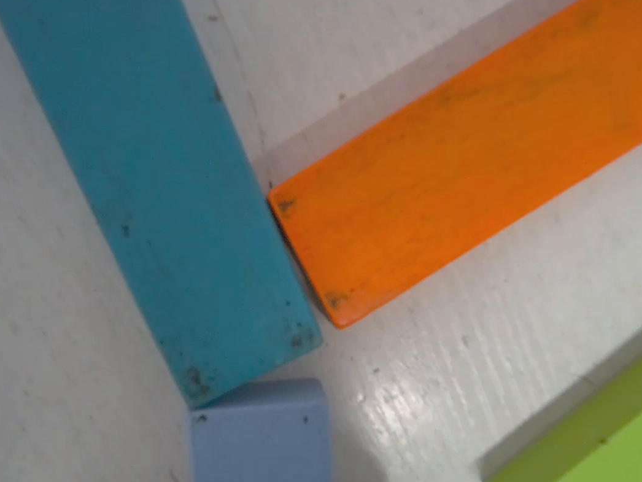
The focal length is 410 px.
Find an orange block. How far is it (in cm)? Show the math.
Position in the image: (629, 59)
Edges: (529, 32), (613, 159)
Span in the image = √((613 − 529)² + (159 − 32)²) = 152 px
Real span ≈ 2.8 cm
Distance = focal length × real span / span in the image = 410 × 2.8 / 152 = 7.6 cm
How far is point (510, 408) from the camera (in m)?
0.095
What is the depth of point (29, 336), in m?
0.085
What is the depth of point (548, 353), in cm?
9.4
